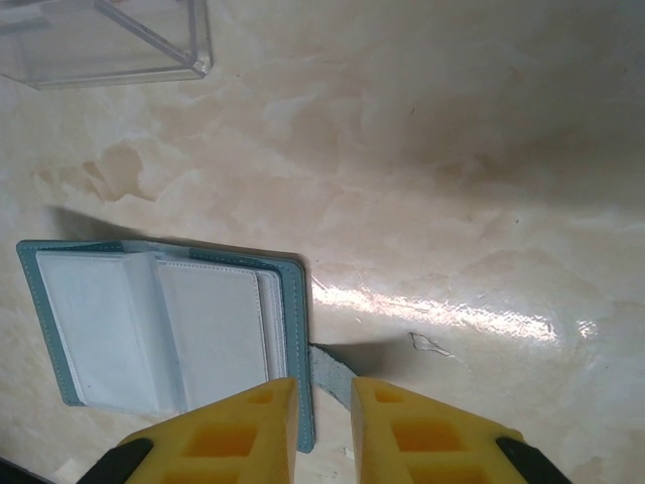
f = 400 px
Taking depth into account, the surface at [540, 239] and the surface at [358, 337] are 0.080 m apart.
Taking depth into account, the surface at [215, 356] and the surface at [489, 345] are 0.124 m apart.
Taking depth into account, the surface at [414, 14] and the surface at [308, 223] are 0.080 m apart.
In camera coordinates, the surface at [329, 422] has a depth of 0.192 m.
